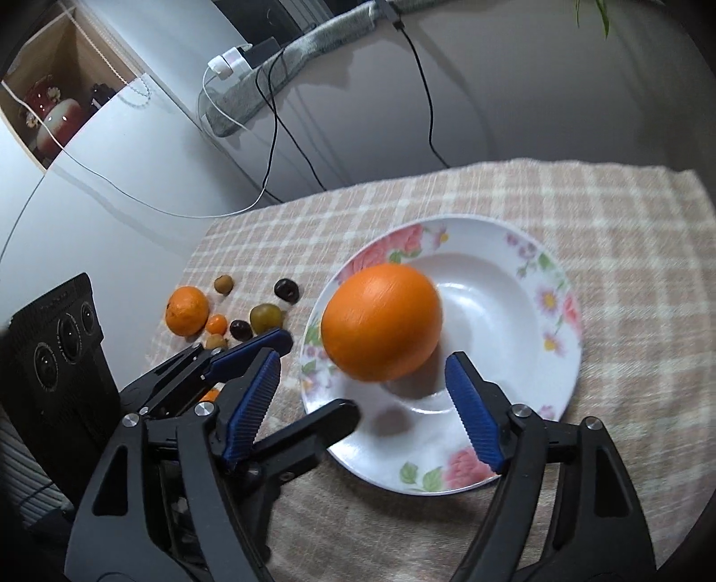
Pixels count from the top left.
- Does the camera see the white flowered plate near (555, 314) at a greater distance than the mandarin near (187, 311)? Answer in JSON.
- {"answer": false}
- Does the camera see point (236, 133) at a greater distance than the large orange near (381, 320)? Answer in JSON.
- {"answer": true}
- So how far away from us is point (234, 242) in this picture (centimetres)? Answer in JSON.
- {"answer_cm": 41.4}
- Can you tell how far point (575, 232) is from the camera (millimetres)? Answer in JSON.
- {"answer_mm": 162}
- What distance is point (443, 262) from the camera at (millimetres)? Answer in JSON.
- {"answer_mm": 190}
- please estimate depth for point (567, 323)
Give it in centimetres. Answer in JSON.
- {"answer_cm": 11.4}
